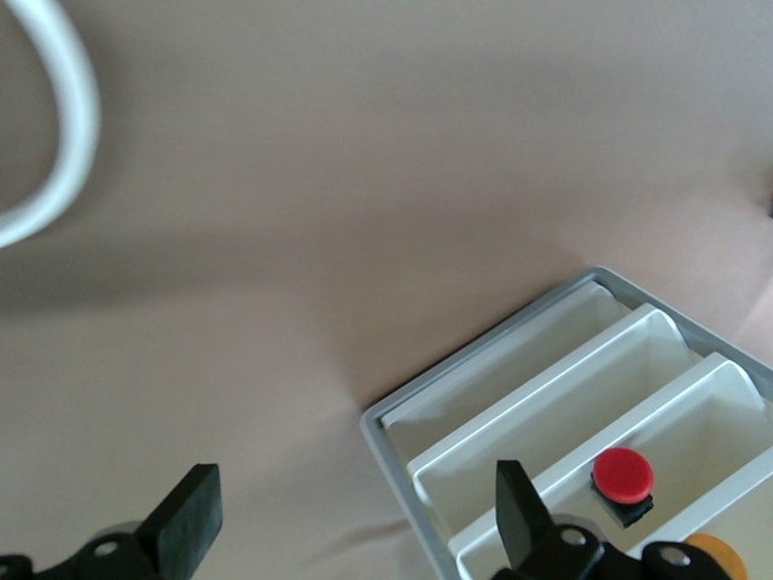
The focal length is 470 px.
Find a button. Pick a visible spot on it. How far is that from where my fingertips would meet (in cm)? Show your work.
Where the fingertips would meet: at (360, 472), depth ≈ 16.4 cm
Button: at (623, 477), depth ≈ 32.0 cm
Forward = object depth - fingertip depth = 32.0 - 16.4 = 15.6 cm
Right of the fingertips ≈ 17.1 cm
Down from the fingertips ≈ 6.4 cm
Distance = √(forward² + right² + down²) = √(15.6² + 17.1² + 6.4²) = 24.0 cm
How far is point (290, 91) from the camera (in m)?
0.273
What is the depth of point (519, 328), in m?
0.445
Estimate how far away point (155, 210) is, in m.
0.277
